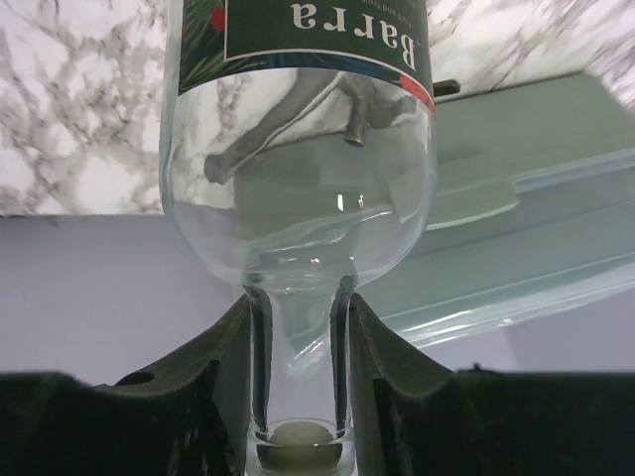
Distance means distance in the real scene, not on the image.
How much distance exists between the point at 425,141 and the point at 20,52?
10.79 inches

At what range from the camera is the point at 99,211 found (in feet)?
1.407

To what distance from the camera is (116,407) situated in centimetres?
4.2

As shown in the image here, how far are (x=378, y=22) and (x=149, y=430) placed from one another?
10.2 centimetres

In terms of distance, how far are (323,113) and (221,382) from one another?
0.065 m

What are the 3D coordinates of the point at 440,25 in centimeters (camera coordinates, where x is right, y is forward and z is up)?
(9.5, 30.6, 17.1)

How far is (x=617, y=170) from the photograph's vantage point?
357 millimetres

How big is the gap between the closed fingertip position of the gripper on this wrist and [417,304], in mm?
195

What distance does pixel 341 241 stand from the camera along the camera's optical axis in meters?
0.105

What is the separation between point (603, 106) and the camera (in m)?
0.373

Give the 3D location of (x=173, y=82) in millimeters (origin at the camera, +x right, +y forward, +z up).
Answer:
(-41, 106, 43)

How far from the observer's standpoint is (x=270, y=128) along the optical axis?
3.76 inches

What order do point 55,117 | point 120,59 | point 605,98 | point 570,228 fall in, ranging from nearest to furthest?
1. point 120,59
2. point 55,117
3. point 570,228
4. point 605,98

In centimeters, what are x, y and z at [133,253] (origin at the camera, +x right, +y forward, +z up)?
(-23.5, 48.6, -1.6)

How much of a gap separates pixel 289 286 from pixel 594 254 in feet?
1.090

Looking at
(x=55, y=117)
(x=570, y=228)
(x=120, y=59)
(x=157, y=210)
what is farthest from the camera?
(x=157, y=210)

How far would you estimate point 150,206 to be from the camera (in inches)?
17.57

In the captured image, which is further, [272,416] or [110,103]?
[110,103]

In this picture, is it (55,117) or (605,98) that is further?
(605,98)

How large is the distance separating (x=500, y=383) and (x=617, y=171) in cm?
42.3

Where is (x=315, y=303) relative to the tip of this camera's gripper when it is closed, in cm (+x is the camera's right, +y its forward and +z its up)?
(0.4, -3.3, 0.1)

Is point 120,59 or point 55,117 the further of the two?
point 55,117

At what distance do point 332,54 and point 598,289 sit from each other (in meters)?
0.363

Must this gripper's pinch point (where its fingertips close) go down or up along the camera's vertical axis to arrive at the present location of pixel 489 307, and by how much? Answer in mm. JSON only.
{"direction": "down", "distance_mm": 37}

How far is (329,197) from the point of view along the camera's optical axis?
10.0 centimetres

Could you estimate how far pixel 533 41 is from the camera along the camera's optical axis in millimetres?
346

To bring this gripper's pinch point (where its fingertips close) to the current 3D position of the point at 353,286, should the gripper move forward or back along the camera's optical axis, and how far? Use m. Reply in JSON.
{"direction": "back", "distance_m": 0.030}
